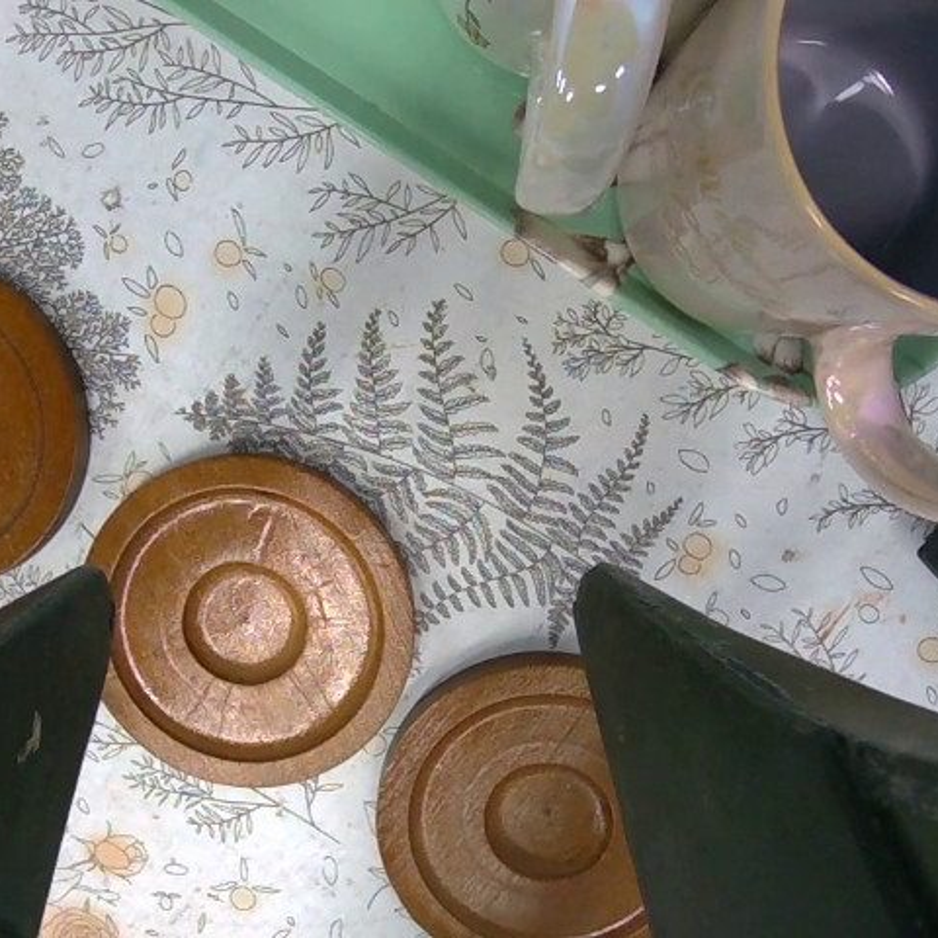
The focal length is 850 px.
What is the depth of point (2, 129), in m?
0.266
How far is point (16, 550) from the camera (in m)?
0.275
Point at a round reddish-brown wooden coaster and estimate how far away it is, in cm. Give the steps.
Pixel: (245, 552)
Opposite edges: (237, 456), (273, 785)
Size in pixels = sqrt((273 - 237)^2 + (785 - 456)^2) = 331 px
Real size ≈ 10.8 cm
Distance = focal length * real size / size in pixels = 850 * 10.8 / 331 = 27.7 cm
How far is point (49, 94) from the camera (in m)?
0.263
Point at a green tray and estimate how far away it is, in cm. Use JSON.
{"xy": [378, 59], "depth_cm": 24.7}
